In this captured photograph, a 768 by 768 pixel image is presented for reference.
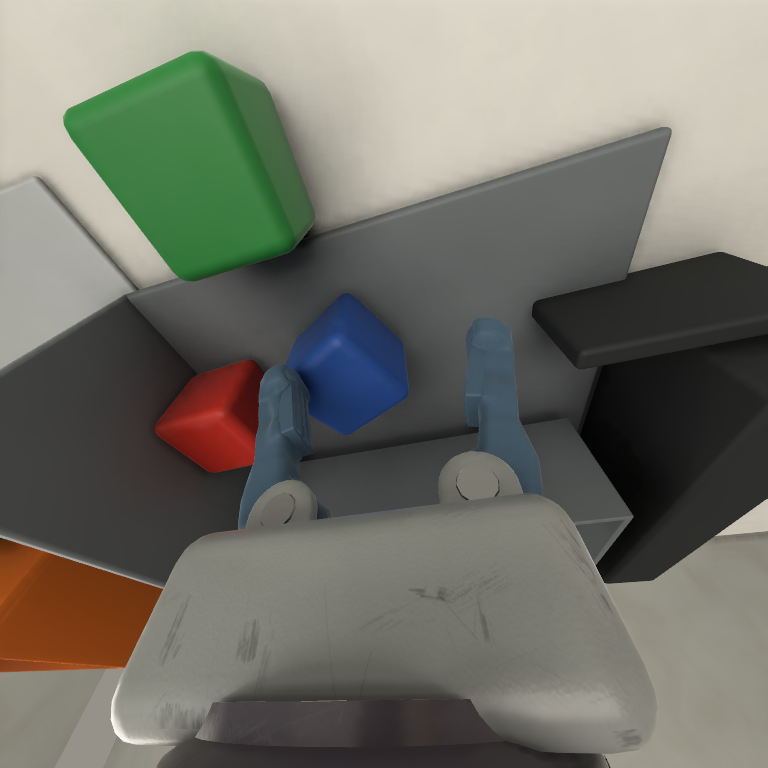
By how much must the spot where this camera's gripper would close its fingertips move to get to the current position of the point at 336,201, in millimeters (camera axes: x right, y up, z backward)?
(-22, 78, -11)

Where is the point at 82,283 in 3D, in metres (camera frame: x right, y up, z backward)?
(-0.170, 0.057, -0.155)

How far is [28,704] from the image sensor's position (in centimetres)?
209.4

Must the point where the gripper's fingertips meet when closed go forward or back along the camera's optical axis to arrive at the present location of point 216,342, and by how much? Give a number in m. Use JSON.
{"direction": "forward", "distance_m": 0.054}

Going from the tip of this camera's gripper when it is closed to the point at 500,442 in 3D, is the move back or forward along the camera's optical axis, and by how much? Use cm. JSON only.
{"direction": "back", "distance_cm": 5.2}

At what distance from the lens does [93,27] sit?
3.87 inches

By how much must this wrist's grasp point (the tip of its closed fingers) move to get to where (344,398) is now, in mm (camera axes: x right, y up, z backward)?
(-19, -17, -15)

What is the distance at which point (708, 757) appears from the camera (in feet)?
6.02

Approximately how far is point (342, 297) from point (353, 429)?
0.07 meters

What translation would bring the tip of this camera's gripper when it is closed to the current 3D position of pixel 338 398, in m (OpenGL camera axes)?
(-0.022, -0.017, -0.015)

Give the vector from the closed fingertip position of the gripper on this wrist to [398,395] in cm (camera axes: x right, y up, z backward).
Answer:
(0.9, -1.6, -1.5)

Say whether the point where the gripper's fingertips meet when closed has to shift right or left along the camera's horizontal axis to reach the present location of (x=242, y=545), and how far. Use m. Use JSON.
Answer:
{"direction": "left", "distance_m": 0.025}

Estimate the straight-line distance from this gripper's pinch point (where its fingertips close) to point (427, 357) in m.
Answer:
0.07

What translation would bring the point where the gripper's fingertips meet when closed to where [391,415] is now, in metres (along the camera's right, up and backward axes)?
(0.007, -0.036, -0.101)

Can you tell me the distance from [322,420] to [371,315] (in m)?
0.06

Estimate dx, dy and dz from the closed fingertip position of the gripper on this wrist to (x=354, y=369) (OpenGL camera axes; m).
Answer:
(-0.012, -0.003, -0.003)

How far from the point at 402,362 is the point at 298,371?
0.183ft

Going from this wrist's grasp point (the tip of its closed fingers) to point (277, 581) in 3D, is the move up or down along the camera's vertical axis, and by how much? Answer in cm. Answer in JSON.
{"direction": "down", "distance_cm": 4.2}

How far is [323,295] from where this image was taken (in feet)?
0.51

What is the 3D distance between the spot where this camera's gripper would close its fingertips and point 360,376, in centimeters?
1.3
